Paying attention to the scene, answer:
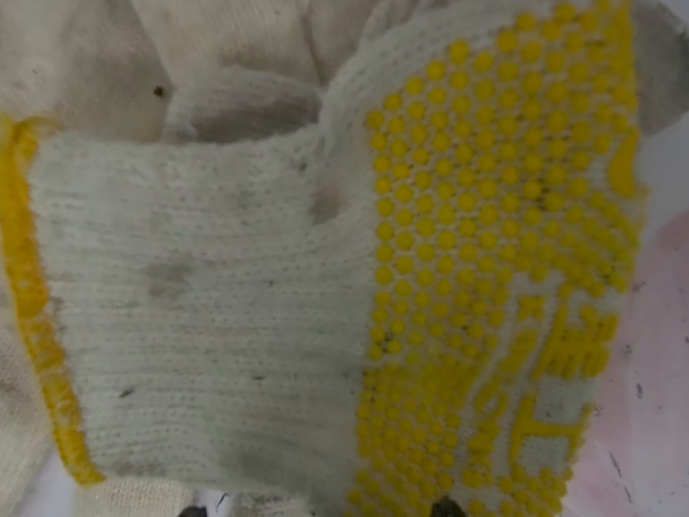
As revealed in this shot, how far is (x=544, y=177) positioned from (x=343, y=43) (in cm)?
4.5

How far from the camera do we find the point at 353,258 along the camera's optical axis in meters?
0.085

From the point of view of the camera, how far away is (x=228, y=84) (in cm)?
9.0

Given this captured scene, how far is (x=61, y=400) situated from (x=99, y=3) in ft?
0.241

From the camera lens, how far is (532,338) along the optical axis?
0.091m

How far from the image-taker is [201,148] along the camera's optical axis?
0.077 metres

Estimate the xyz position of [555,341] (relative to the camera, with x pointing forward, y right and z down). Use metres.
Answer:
(0.092, 0.039, 0.015)

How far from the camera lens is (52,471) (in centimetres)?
12.0

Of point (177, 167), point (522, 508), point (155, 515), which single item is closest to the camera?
point (177, 167)

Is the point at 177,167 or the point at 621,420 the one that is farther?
the point at 621,420

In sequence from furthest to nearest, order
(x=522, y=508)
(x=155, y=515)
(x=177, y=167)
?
(x=155, y=515) > (x=522, y=508) > (x=177, y=167)

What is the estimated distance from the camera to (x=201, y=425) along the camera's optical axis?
9.4cm

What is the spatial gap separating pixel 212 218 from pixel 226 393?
0.034 metres

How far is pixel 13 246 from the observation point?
0.264 feet

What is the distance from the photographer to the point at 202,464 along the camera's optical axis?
9.7 centimetres

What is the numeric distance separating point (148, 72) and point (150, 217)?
0.035 meters

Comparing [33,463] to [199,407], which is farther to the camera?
[33,463]

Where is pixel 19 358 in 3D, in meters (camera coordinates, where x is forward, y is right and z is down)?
(0.110, -0.079, 0.023)

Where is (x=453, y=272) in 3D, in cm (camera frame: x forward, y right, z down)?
(8.6, 1.9, 0.2)

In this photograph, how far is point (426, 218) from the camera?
0.083 m

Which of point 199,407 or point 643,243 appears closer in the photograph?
point 199,407

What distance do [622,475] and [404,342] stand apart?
10.2 centimetres
